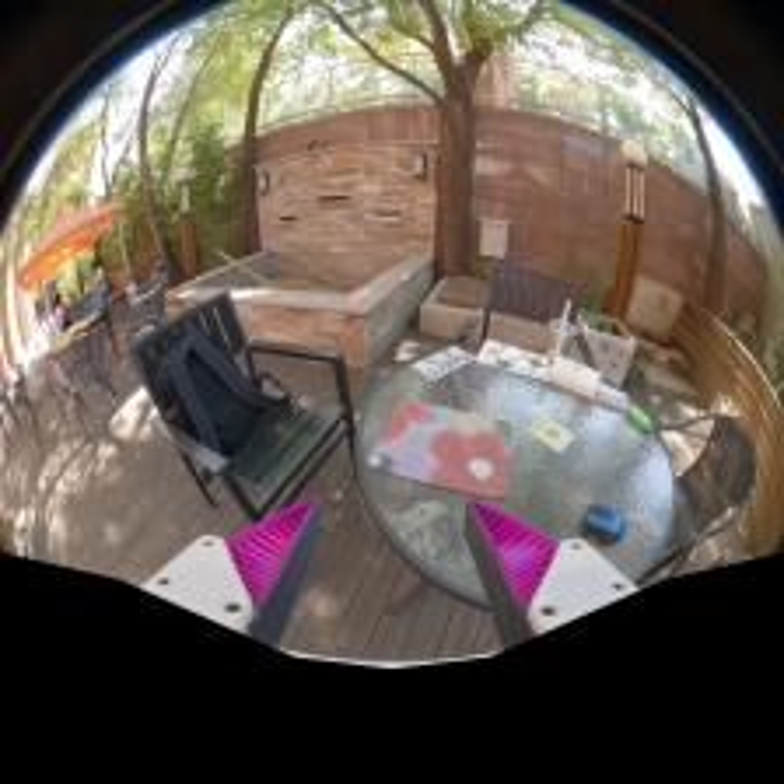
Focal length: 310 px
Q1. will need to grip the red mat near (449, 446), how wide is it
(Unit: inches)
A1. Around 10.1 inches.

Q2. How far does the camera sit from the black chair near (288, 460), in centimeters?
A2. Around 93.8 centimeters.

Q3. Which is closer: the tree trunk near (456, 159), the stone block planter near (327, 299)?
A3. The stone block planter.

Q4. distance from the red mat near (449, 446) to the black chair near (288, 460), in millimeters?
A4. Around 585 millimeters.

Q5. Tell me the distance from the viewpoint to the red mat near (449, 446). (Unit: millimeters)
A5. Around 580 millimeters.

